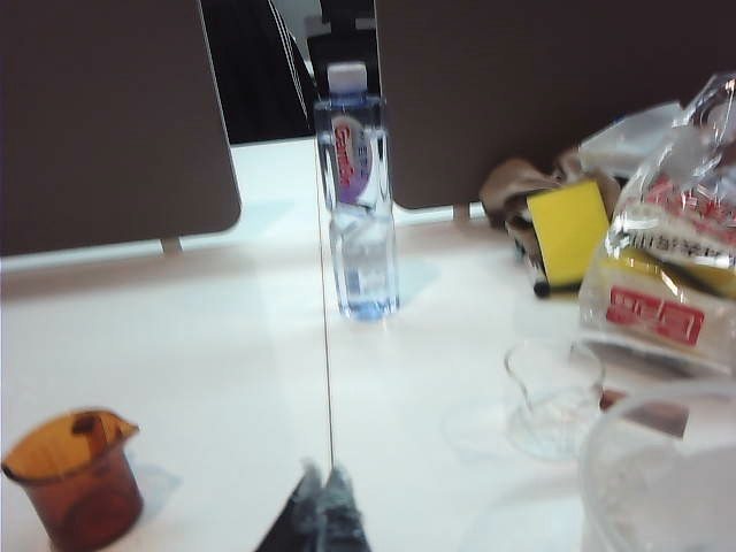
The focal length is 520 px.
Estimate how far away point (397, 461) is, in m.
0.335
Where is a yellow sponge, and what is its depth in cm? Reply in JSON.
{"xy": [568, 215], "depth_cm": 52.4}
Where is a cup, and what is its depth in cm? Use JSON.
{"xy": [556, 376], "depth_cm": 40.1}
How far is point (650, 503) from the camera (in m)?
0.242
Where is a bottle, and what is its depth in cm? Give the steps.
Pixel: (349, 120)
Opposite edges: (346, 64), (365, 318)
Size in the image = sqrt((365 - 346)**2 + (318 - 64)**2) = 255 px
True size ~ 22.6 cm
Depth = focal length * true size / size in the image = 520 * 22.6 / 255 = 46.1 cm
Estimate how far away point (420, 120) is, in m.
0.659
